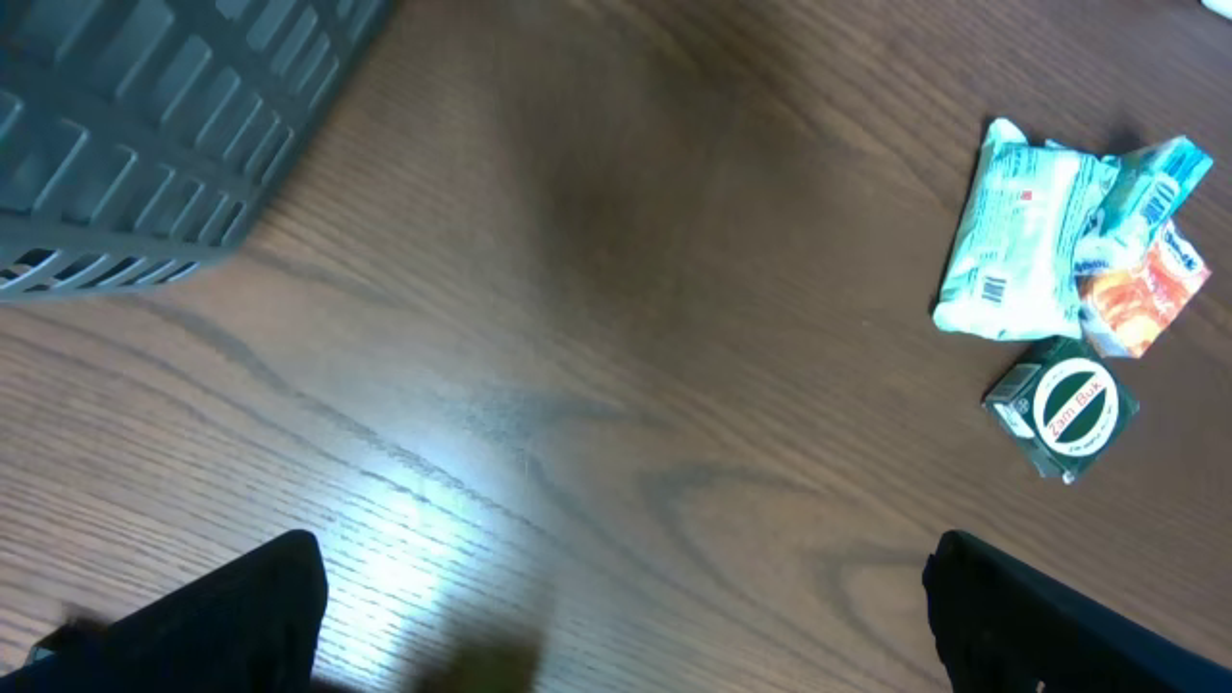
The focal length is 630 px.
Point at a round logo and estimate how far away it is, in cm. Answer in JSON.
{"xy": [1075, 412], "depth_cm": 35.4}
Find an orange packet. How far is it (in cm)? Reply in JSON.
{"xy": [1136, 299], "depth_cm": 35.1}
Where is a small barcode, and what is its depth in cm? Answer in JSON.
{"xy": [1157, 210], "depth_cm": 33.0}
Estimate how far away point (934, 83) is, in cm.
36.3
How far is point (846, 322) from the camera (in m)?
0.36
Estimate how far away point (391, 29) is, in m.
0.32
